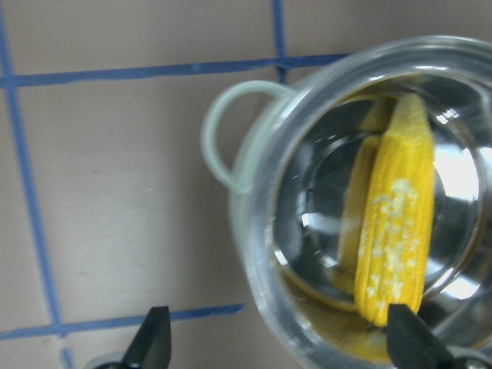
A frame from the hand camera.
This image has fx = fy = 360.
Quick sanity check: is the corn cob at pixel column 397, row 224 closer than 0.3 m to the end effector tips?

yes

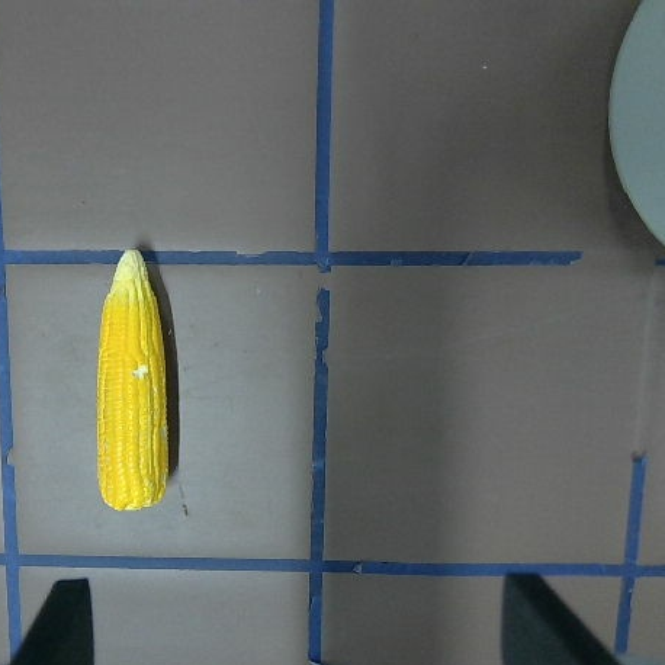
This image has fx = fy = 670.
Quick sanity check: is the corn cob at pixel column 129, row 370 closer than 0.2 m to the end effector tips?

no

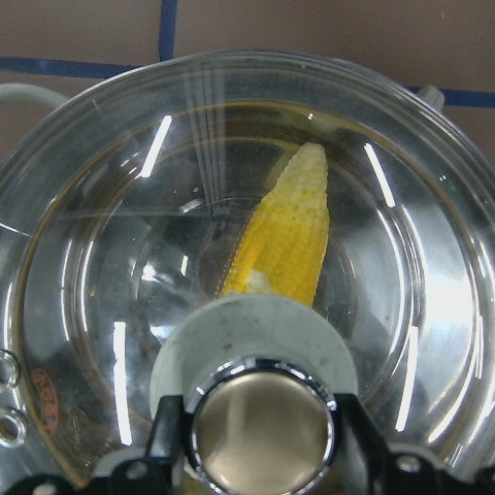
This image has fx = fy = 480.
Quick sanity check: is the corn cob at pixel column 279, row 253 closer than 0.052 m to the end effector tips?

no

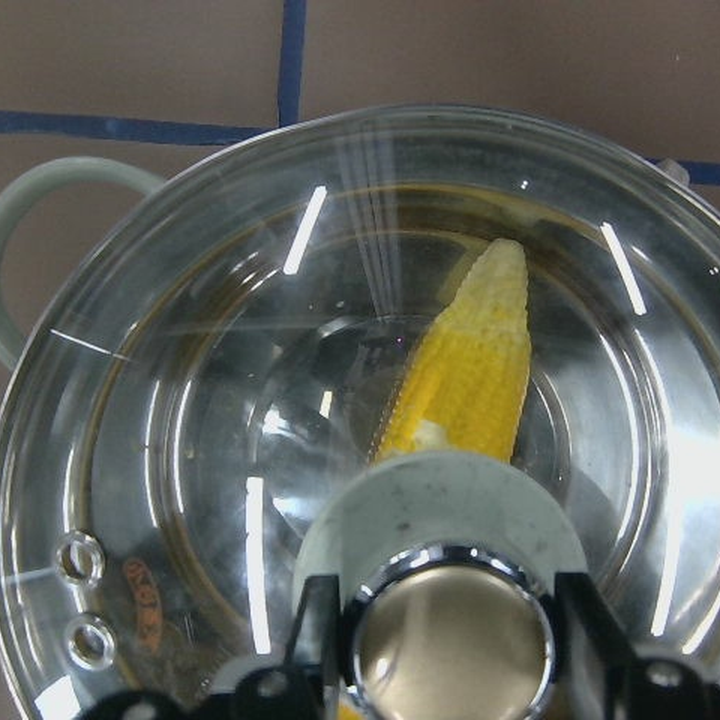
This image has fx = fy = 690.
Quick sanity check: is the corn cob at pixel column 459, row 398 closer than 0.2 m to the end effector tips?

yes

